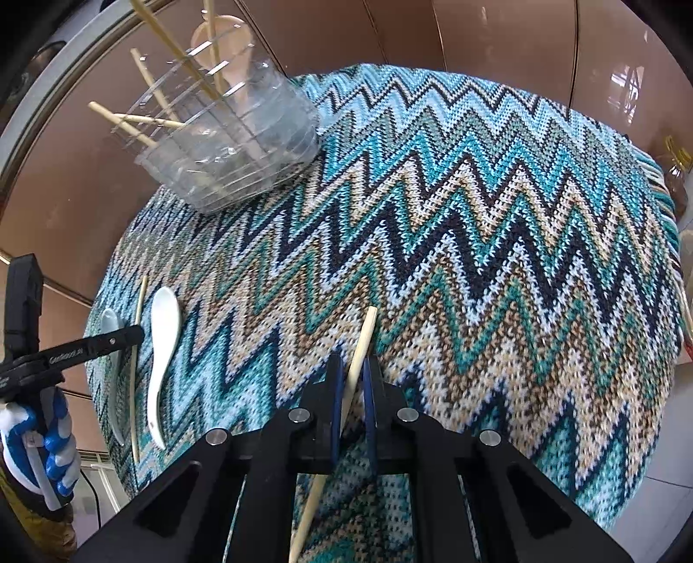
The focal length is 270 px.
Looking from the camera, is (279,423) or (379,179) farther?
(379,179)

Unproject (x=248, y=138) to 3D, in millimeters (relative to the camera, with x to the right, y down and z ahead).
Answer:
(-71, -107, 151)

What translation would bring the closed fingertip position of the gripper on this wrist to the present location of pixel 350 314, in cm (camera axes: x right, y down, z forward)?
(-0.2, -2.6, 1.1)

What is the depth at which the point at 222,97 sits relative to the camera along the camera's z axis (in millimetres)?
117

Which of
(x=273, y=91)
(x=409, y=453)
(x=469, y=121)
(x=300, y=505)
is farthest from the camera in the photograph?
(x=469, y=121)

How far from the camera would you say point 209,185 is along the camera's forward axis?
0.182m

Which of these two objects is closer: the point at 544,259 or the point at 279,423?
the point at 279,423

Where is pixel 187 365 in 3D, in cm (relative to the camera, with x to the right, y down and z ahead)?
(-12.2, 5.2, 16.6)

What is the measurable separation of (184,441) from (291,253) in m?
0.158

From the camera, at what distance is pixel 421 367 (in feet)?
0.385

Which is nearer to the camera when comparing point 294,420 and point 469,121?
point 294,420

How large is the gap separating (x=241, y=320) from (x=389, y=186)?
13.0 cm

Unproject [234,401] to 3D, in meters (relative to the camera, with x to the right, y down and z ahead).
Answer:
(-0.072, 0.065, 0.143)

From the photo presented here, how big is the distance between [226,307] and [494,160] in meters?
0.211

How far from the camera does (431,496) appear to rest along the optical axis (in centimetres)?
4.3

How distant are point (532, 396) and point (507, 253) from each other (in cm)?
7.3

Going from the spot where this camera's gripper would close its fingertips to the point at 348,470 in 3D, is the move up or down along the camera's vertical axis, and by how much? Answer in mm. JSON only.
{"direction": "down", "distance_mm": 48}

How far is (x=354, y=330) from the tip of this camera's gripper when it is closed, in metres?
0.020

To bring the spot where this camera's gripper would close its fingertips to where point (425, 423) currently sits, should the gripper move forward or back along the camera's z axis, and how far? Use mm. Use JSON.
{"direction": "back", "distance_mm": 57}

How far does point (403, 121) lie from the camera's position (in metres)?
0.189

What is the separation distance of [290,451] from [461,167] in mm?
179

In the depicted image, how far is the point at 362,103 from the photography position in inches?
8.60

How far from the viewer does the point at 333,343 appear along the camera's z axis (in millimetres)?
136

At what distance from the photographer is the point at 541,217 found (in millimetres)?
122

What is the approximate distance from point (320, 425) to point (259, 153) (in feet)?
0.581

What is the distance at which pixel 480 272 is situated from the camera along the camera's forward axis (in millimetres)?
124

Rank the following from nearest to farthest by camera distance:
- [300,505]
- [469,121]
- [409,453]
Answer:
1. [409,453]
2. [300,505]
3. [469,121]
